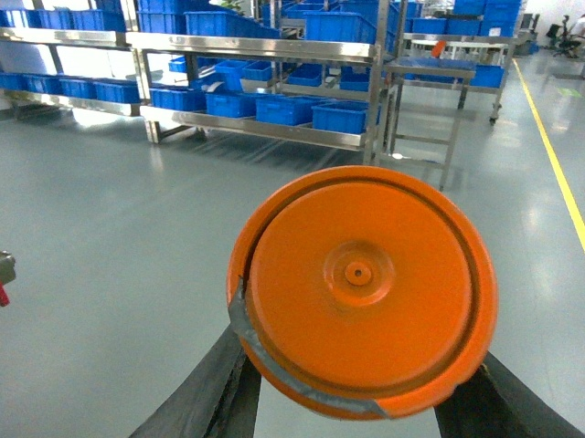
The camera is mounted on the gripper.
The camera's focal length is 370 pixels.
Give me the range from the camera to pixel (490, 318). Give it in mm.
66
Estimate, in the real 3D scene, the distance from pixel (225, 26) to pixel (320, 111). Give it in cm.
79.9
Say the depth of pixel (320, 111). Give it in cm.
233.9
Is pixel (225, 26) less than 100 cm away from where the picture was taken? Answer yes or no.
no
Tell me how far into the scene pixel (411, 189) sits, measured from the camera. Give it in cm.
6.9
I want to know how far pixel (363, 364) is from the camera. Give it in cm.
6.6
